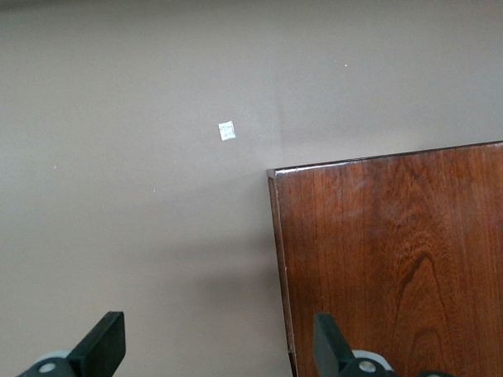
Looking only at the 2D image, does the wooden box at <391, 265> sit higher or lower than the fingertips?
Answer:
higher
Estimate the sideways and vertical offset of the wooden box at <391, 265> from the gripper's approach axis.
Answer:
right 18.0 centimeters, down 2.6 centimeters
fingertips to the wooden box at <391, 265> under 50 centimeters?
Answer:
yes
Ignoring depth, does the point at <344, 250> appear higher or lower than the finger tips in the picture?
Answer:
higher
